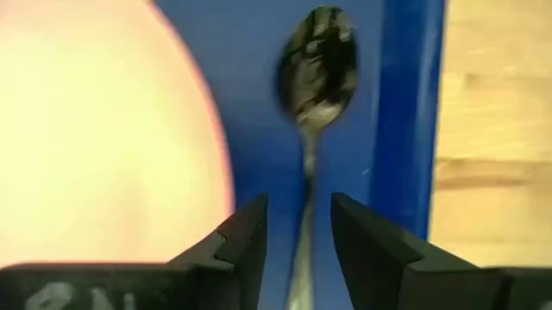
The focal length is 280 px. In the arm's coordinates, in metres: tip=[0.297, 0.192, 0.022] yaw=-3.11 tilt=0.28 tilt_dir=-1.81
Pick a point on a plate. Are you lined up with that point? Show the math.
Plate: at (103, 129)
Going straight down, the gripper lands at: (292, 187)
Gap right in the image ≈ -0.087 m
Gap up in the image ≈ 0.028 m
Image right, in the arm's axes = (cos(yaw), sin(yaw)) = (cos(-3.11), sin(-3.11)) = (-1.000, -0.032)
Image up, in the arm's axes = (-sin(yaw), cos(yaw)) = (0.032, -1.000)
Move = gap right × image right + gap up × image up = -0.087 × (-1.000, -0.032) + 0.028 × (0.032, -1.000) = (0.088, -0.025) m
Goal = tip + move = (0.297, 0.192) + (0.088, -0.025) = (0.385, 0.167) m
Distance to move = √(0.088² + (-0.025)²) = 0.091 m
Lined up (within 0.02 m)? 0.091 ≥ 0.02, so no
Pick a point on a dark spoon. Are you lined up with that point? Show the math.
Dark spoon: at (318, 70)
Going straight down, the gripper lands at: (292, 187)
Gap right in the image ≈ 0.009 m
Gap up in the image ≈ 0.055 m
Image right, in the arm's axes = (cos(yaw), sin(yaw)) = (cos(-3.11), sin(-3.11)) = (-1.000, -0.032)
Image up, in the arm's axes = (-sin(yaw), cos(yaw)) = (0.032, -1.000)
Move = gap right × image right + gap up × image up = 0.009 × (-1.000, -0.032) + 0.055 × (0.032, -1.000) = (-0.007, -0.055) m
Goal = tip + move = (0.297, 0.192) + (-0.007, -0.055) = (0.290, 0.137) m
Distance to move = √((-0.007)² + (-0.055)²) = 0.055 m
Lined up (within 0.02 m)? 0.055 ≥ 0.02, so no
